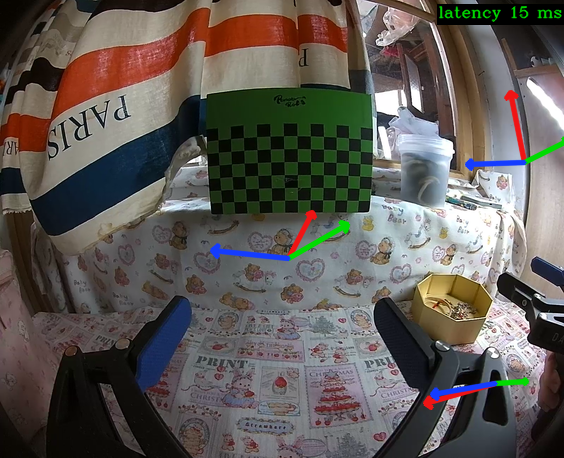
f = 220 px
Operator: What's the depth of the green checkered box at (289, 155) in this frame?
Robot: 0.206 m.
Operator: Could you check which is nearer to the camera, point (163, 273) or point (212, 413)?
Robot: Point (212, 413).
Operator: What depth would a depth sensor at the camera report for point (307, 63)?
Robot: 0.263 m.
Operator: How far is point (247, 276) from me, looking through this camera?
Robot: 0.274 m.
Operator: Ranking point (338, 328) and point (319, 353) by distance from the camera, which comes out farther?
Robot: Point (338, 328).
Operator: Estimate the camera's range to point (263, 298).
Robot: 0.285 m.
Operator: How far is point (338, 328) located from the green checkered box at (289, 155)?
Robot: 0.211 m.
